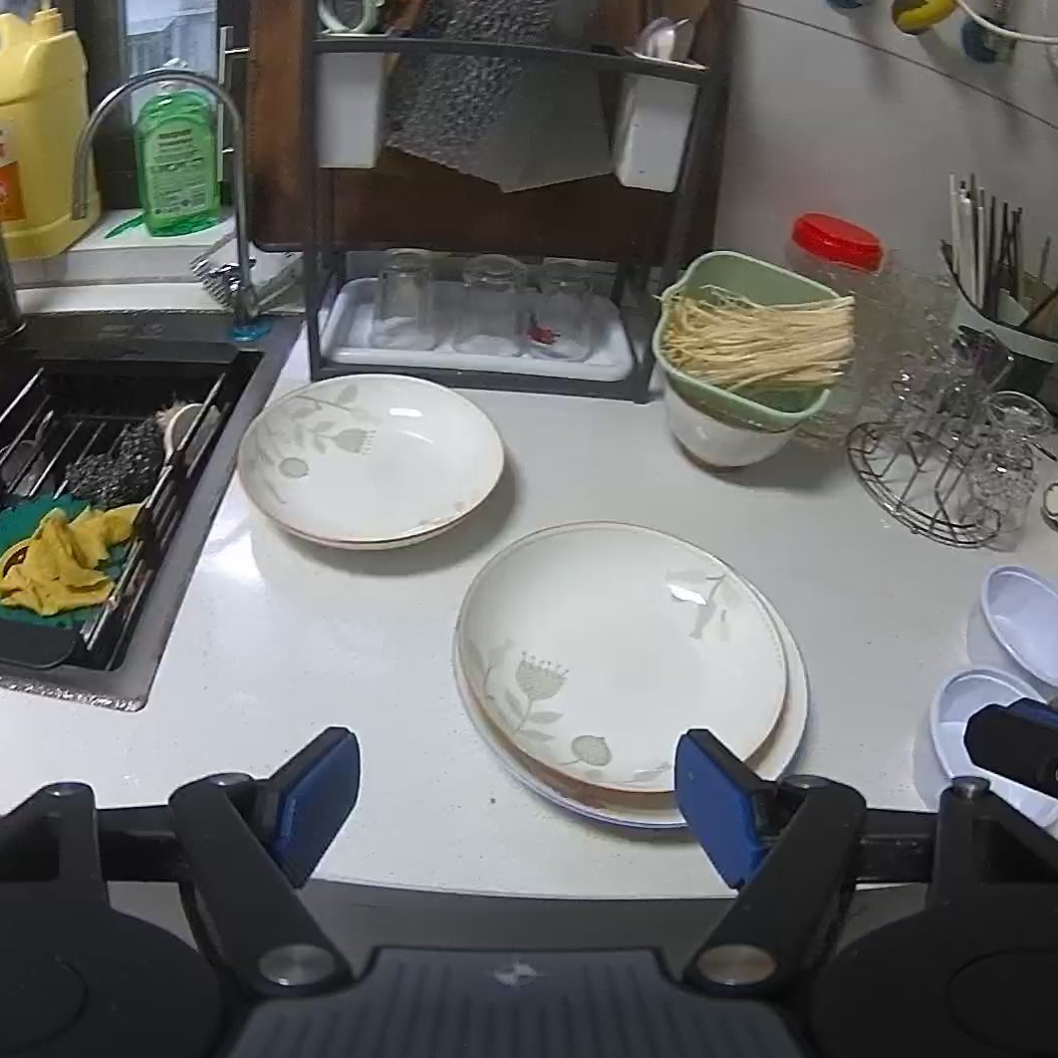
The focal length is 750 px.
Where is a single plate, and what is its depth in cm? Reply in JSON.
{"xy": [372, 458], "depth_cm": 53.1}
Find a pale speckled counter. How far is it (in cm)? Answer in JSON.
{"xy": [362, 662], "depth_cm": 41.5}
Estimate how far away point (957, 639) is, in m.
0.484
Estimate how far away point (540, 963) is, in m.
0.060
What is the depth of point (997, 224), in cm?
53.7
